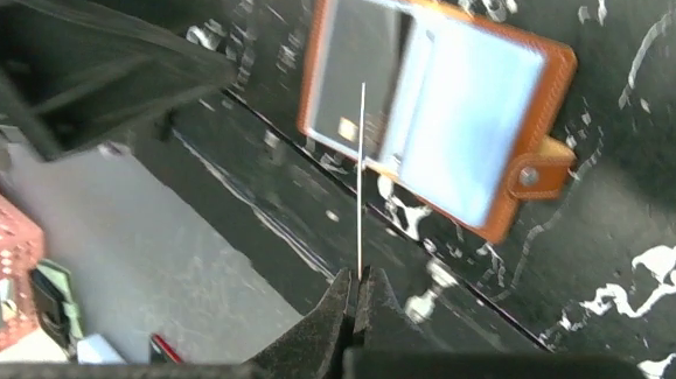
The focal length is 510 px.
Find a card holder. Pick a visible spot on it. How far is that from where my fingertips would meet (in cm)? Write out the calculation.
Where the fingertips would meet: pixel (360, 278), depth ≈ 14.9 cm
Card holder: pixel (467, 78), depth ≈ 25.4 cm
Forward = object depth - fingertip depth = 25.4 - 14.9 = 10.5 cm
Right of the fingertips ≈ 4.8 cm
Down from the fingertips ≈ -8.8 cm
Total distance = √(forward² + right² + down²) = √(10.5² + 4.8² + (-8.8)²) = 14.5 cm
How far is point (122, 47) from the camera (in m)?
0.20
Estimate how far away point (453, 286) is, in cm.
31.1
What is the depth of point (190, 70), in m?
0.21
